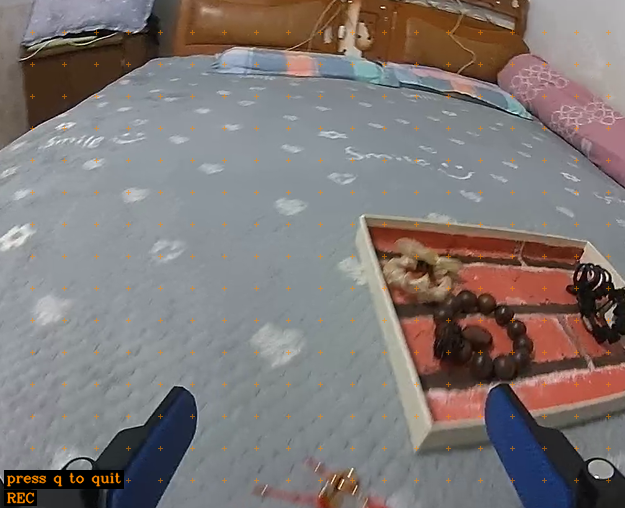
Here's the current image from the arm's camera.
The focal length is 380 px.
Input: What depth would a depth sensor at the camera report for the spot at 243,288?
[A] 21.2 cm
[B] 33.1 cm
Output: B
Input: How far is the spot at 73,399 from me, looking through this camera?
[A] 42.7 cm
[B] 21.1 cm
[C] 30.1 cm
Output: B
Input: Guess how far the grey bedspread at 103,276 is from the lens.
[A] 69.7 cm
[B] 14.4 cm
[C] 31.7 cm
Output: C
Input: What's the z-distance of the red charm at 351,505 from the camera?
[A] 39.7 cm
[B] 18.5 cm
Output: B
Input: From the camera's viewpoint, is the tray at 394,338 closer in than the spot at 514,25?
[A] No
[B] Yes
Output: B
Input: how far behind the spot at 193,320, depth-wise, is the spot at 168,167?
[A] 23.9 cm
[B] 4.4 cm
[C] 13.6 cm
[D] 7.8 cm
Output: A
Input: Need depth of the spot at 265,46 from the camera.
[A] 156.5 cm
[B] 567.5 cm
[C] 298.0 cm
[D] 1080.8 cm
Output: A
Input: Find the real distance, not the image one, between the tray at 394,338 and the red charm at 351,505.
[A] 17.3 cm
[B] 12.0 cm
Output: B
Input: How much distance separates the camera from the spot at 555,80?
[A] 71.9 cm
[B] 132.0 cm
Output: B
